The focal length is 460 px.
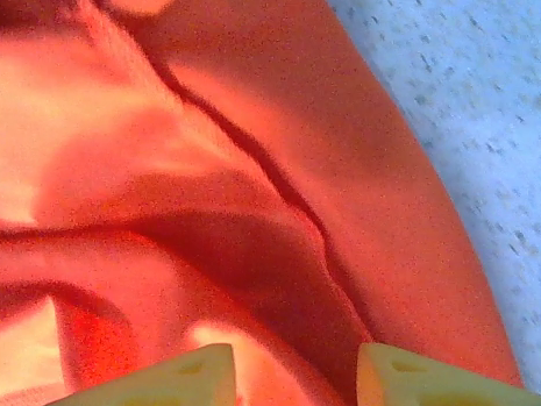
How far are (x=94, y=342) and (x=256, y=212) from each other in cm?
8.2

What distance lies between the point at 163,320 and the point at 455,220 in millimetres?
114

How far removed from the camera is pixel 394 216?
16.2 cm

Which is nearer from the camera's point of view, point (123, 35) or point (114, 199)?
point (123, 35)

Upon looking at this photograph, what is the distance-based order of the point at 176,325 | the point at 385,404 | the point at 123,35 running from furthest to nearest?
the point at 176,325 → the point at 123,35 → the point at 385,404

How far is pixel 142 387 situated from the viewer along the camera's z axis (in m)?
0.074

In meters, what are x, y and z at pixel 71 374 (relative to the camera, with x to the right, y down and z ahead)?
(-0.076, 0.066, 0.177)

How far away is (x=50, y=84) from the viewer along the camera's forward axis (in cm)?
13.1

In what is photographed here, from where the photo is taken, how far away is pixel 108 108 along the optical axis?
0.454 ft

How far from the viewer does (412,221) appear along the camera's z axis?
0.534ft

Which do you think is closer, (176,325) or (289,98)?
(289,98)

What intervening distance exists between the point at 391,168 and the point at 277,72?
5.2 cm

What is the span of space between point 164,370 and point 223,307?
94 mm

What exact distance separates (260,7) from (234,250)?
8.7cm

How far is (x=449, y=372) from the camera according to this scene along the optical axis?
0.074m

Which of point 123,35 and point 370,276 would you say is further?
point 370,276

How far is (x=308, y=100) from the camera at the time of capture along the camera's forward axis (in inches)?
6.01

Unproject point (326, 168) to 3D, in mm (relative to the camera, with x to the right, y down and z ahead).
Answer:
(19, -12, 157)

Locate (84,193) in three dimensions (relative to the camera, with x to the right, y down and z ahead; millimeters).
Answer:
(-67, -3, 165)

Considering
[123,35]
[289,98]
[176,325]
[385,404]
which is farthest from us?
[176,325]

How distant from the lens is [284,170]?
0.156 m

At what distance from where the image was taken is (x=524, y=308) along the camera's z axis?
0.580ft

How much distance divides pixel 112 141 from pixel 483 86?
13.6 cm
